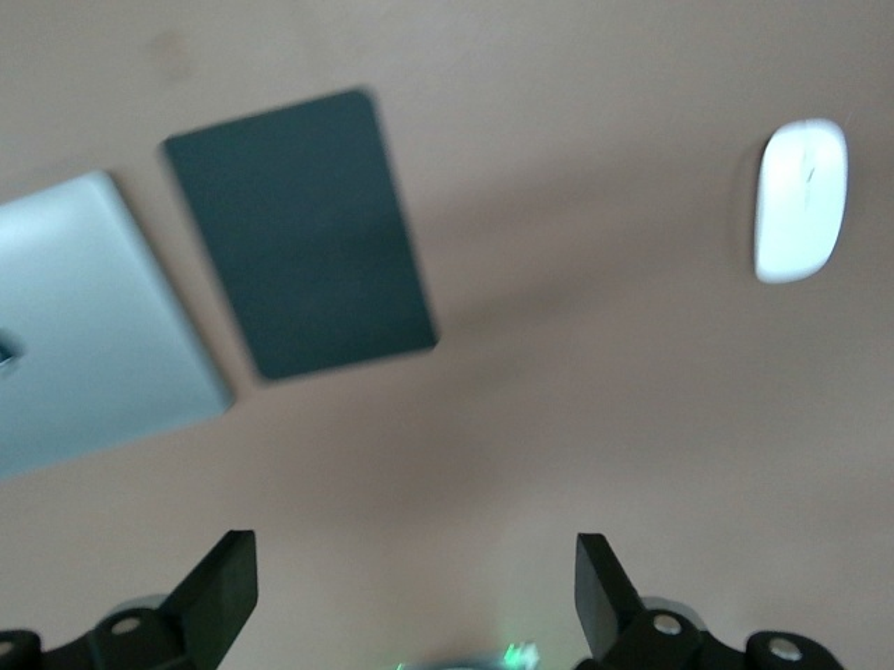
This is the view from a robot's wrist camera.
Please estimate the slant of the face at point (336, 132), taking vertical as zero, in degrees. 90°.
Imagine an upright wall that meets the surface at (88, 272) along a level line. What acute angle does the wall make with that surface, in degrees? 89°.
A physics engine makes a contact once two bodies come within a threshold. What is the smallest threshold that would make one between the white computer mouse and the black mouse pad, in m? 0.26 metres.
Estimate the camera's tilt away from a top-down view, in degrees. 23°.
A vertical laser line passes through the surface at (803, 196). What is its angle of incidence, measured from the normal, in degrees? 4°.
